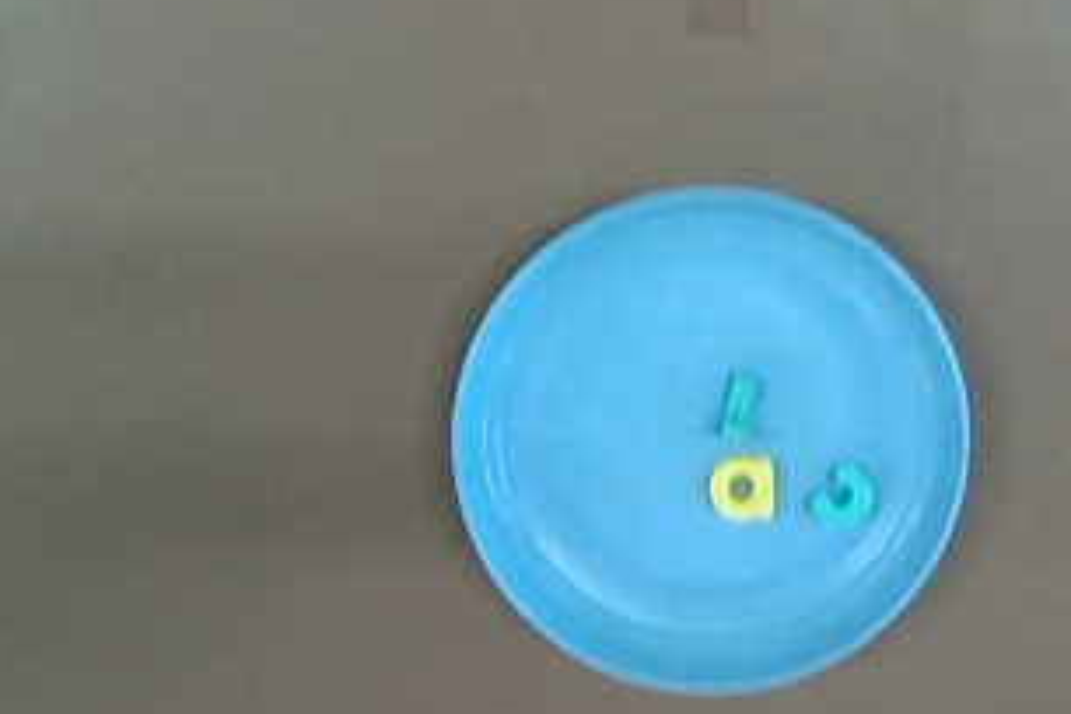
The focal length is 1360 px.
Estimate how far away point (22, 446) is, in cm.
53.8
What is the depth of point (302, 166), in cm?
52.6
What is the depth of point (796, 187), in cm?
53.5
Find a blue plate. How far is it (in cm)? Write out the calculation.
Position in the image: (708, 428)
Edge pixels: (453, 441), (967, 441)
Size in pixels = 967 - 453 = 514 px
Actual size ~ 19.9 cm
Distance = focal length * actual size / size in pixels = 1360 * 19.9 / 514 = 52.7 cm
